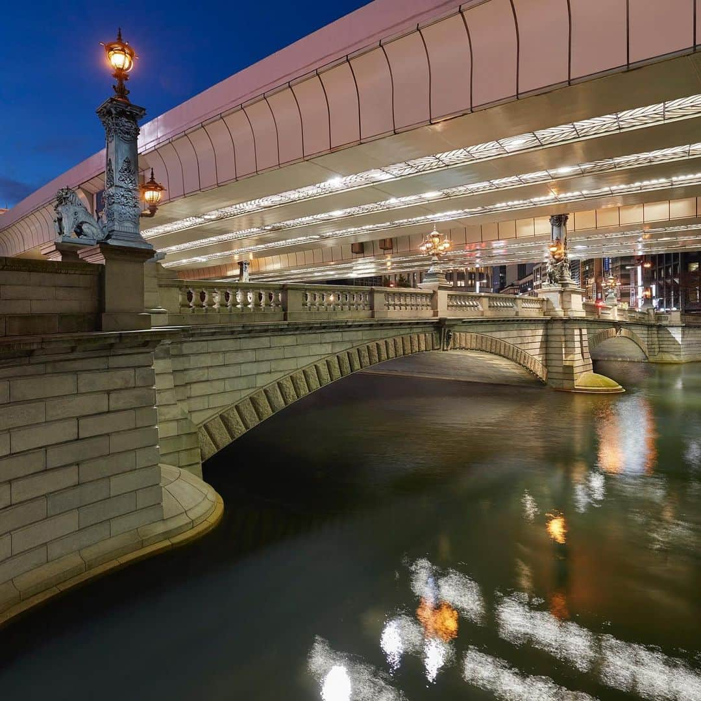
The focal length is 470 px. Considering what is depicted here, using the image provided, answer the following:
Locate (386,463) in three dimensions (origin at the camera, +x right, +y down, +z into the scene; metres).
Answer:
(1.23, 3.86, 15.95)

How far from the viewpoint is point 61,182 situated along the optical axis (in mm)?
21719

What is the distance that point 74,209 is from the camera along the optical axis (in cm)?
904

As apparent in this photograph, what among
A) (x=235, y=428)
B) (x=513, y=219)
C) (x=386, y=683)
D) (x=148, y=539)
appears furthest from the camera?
(x=513, y=219)

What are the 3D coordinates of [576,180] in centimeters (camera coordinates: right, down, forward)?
(830, -623, 1708)

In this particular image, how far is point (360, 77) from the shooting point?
1234 centimetres

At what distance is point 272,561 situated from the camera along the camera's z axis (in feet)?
30.2

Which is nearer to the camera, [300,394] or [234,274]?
[300,394]

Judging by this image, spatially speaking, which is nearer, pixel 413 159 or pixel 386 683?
pixel 386 683

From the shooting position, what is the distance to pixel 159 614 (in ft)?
24.2

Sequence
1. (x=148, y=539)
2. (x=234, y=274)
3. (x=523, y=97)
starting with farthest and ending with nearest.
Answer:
(x=234, y=274)
(x=523, y=97)
(x=148, y=539)

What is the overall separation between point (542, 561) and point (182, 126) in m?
16.8

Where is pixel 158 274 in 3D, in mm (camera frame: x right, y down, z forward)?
(-4304, -1697, 10445)

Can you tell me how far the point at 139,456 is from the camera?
8633 millimetres

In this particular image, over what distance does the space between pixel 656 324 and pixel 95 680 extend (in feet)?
197

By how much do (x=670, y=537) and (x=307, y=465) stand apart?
1005 centimetres

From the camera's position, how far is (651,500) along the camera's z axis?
1235cm

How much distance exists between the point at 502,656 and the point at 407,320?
1272cm

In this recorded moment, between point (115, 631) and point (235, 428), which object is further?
point (235, 428)

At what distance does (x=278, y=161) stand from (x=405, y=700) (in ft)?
44.9

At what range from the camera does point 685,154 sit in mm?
14648

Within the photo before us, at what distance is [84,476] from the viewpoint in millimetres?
7852

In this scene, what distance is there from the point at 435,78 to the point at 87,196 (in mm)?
16273
